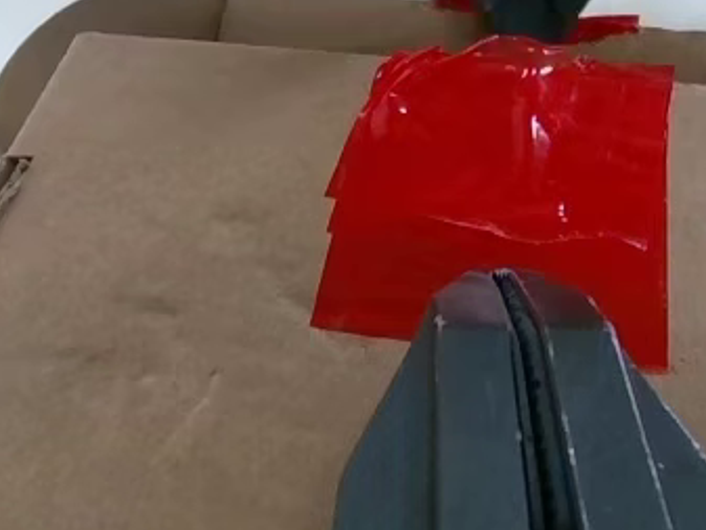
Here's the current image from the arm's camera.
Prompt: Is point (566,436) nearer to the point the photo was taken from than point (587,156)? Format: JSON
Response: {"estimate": true}

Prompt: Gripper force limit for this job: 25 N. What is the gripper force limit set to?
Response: 25 N

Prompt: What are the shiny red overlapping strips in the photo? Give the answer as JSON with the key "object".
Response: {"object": "tape"}

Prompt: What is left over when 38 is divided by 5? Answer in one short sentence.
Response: The remainder is 3.

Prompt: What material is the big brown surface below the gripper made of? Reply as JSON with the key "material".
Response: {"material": "cardboard"}

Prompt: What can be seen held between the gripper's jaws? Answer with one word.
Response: Nothing

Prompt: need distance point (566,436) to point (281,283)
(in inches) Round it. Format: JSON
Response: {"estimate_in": 2}

